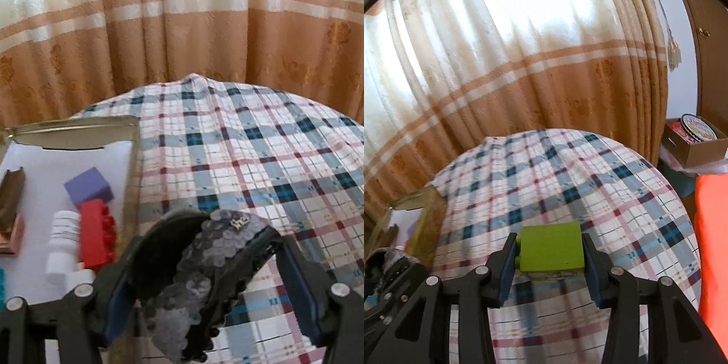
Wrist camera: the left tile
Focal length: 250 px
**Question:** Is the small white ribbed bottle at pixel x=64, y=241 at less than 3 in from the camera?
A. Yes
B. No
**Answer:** B

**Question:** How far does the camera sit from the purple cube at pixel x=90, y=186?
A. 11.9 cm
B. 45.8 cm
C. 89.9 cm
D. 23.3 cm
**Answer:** D

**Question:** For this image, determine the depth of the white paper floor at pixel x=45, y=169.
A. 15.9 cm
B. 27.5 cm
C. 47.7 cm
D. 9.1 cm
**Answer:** B

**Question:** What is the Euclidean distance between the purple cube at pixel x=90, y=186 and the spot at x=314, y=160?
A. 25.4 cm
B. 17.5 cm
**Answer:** A

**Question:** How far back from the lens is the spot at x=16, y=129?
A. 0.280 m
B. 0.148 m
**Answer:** A

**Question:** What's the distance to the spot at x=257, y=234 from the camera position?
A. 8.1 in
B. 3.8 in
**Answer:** B

